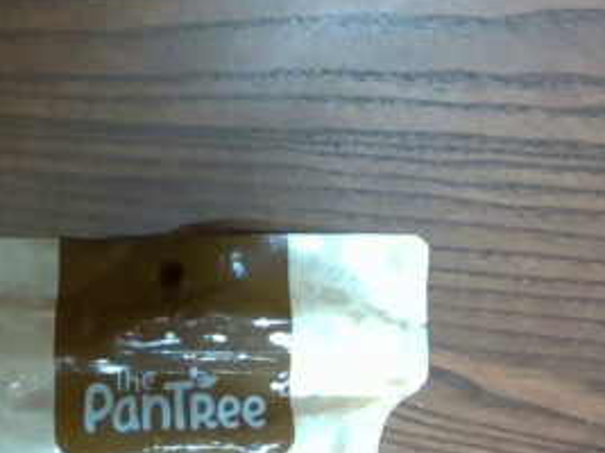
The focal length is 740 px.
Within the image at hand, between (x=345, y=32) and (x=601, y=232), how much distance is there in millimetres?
102

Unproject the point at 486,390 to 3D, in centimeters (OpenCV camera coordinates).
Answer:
(5.9, 5.4, 25.4)

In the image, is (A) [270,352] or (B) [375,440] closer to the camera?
(A) [270,352]

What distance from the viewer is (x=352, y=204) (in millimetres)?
228

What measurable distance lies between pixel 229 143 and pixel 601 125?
0.11m

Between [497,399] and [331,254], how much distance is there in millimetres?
79

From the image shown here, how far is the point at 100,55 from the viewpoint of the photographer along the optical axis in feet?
0.67

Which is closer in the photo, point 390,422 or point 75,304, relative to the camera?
point 75,304

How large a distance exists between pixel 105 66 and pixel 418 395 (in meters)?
0.14

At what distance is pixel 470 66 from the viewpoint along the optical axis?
0.728 ft

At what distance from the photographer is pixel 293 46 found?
21.2 centimetres

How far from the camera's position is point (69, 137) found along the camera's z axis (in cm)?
20.8

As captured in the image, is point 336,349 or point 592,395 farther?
point 592,395

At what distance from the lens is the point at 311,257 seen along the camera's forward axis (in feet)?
0.74

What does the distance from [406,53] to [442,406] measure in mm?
116

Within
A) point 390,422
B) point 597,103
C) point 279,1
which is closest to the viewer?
point 279,1

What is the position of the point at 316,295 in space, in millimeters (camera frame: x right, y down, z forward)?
(3, 21, 223)

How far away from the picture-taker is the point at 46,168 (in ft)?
0.69

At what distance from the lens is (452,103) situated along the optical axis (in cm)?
22.4

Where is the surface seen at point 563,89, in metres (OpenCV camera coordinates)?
(0.074, -0.040, 0.228)

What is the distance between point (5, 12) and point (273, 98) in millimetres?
79

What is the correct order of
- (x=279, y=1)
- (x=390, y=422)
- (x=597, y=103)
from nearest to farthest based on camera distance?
(x=279, y=1) < (x=597, y=103) < (x=390, y=422)

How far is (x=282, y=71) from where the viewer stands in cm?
21.3
